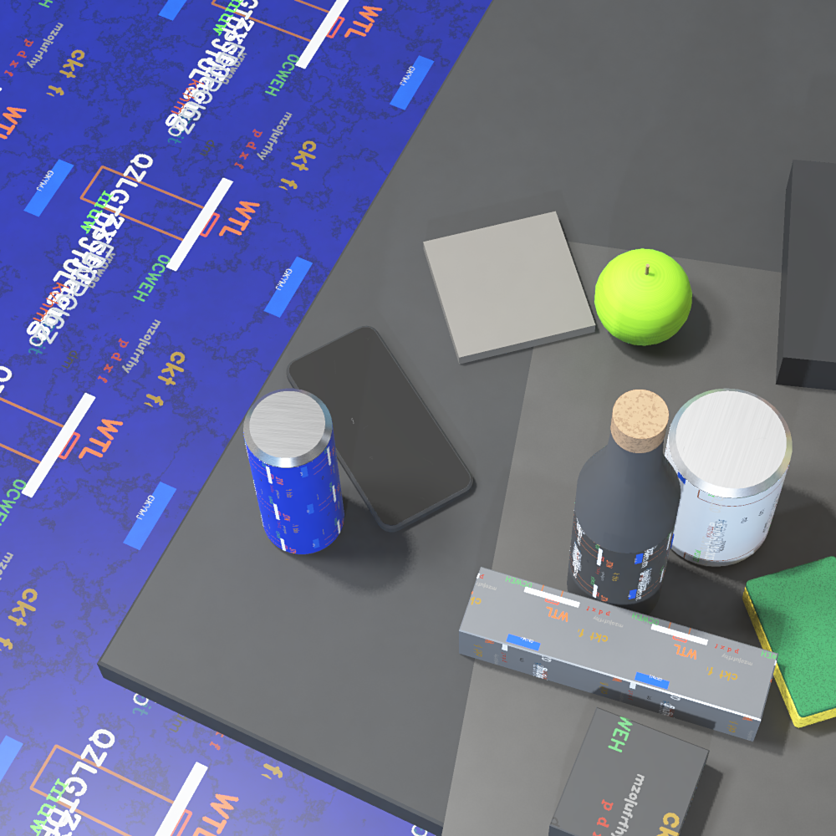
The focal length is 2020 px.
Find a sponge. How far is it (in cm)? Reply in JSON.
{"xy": [799, 634], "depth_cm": 124.1}
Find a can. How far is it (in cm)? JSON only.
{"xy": [726, 474], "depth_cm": 119.9}
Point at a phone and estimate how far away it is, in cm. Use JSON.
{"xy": [382, 429], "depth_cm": 133.4}
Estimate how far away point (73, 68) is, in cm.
257.1
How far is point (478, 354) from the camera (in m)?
1.36
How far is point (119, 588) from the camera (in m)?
2.23
